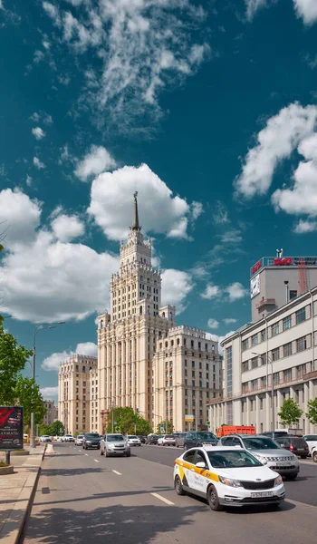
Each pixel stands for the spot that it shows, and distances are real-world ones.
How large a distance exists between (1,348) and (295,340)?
51.8 meters

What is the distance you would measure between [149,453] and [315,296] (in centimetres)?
3008

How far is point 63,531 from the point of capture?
10766 mm

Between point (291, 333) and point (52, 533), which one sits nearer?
point (52, 533)

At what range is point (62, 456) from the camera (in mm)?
41031

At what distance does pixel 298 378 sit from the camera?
68.7 meters

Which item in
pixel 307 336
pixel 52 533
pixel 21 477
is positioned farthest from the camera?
pixel 307 336

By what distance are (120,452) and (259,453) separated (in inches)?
779

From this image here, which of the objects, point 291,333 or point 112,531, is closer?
point 112,531

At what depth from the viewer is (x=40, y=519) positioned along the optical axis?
1216cm

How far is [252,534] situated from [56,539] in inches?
136

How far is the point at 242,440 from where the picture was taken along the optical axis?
20.7m

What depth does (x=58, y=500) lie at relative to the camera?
50.7ft

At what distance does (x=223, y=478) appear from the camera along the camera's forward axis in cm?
1253

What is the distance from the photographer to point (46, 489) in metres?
18.2

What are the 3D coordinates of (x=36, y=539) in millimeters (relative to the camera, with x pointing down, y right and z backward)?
(4713, -2145, -10055)

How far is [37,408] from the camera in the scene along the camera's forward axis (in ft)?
166

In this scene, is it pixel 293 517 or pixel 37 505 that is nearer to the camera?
pixel 293 517

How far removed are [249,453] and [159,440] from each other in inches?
2533

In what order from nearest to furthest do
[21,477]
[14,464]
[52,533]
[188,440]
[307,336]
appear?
1. [52,533]
2. [21,477]
3. [14,464]
4. [188,440]
5. [307,336]

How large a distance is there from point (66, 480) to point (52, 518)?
30.7ft

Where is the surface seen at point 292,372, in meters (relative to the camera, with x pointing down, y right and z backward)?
(12.41, 16.68, -70.81)

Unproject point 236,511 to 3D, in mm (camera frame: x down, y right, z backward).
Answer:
(5307, 1735, -12648)
